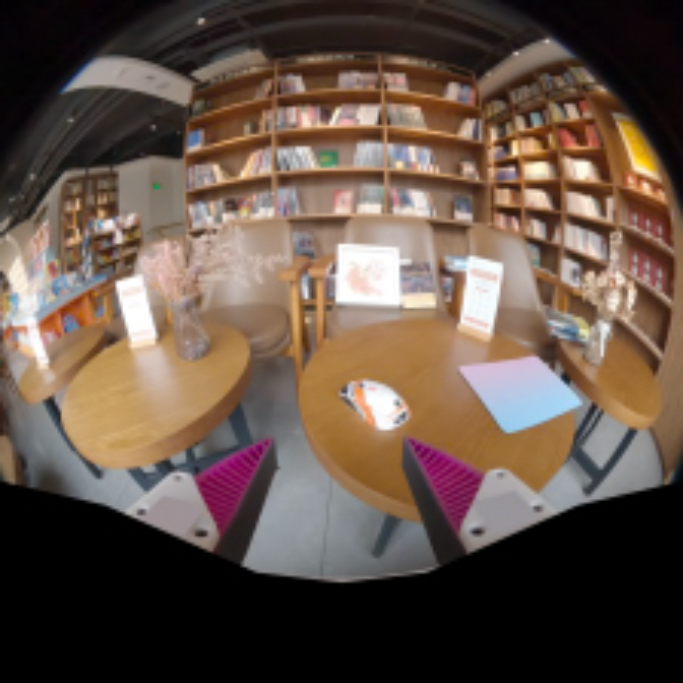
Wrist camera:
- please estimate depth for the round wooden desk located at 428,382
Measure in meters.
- 0.501 m.
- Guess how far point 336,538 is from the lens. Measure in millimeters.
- 658 mm.
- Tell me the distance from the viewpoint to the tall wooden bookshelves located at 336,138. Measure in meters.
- 1.728 m.
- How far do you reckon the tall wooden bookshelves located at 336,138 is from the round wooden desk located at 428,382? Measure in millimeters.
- 2139 mm.
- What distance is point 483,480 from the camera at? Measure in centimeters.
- 9.1 cm.
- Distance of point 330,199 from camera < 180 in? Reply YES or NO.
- YES.
